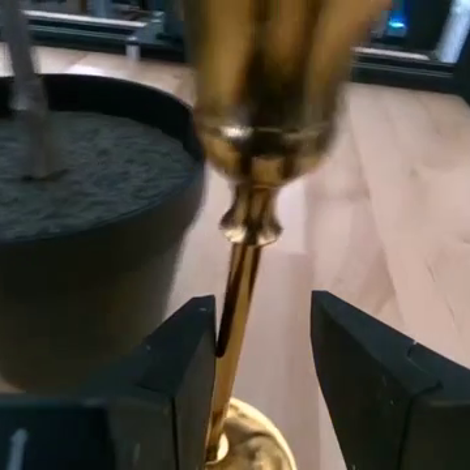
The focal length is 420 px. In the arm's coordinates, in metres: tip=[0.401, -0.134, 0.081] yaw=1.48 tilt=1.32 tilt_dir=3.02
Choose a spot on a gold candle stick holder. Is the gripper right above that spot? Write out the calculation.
Gold candle stick holder: at (269, 46)
Going straight down, the gripper lands: below the image
Offset right in the image ~ -0.012 m
Offset up in the image ~ -0.014 m (measured parallel to the ground, though from here the point appears above the landing spot)
Image right, in the arm's axes = (cos(yaw), sin(yaw)) = (cos(1.48), sin(1.48)) = (0.091, 0.996)
Image up, in the arm's axes = (-sin(yaw), cos(yaw)) = (-0.996, 0.091)
Move = offset right * image right + offset up * image up = -0.012 * (0.091, 0.996) + (-0.014) * (-0.996, 0.091) = (0.013, -0.013) m
New position = tip + move = (0.401, -0.134) + (0.013, -0.013) = (0.414, -0.147) m
Length of the move = sqrt(0.013**2 + (-0.013)**2) = 0.018 m
Lined up (within 0.02 m)? 0.018 < 0.02, so yes
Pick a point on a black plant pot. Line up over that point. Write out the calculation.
Black plant pot: at (51, 299)
Going straight down, the gripper lands: below the image
Offset right in the image ~ -0.059 m
Offset up in the image ~ 0.010 m
Image right, in the arm's axes = (cos(yaw), sin(yaw)) = (cos(1.48), sin(1.48)) = (0.091, 0.996)
Image up, in the arm's axes = (-sin(yaw), cos(yaw)) = (-0.996, 0.091)
Move = offset right * image right + offset up * image up = -0.059 * (0.091, 0.996) + 0.010 * (-0.996, 0.091) = (-0.015, -0.058) m
New position = tip + move = (0.401, -0.134) + (-0.015, -0.058) = (0.386, -0.192) m
Length of the move = sqrt((-0.015)**2 + (-0.058)**2) = 0.060 m
Lined up before moving (within 0.02 m)? 0.060 >= 0.02, so no
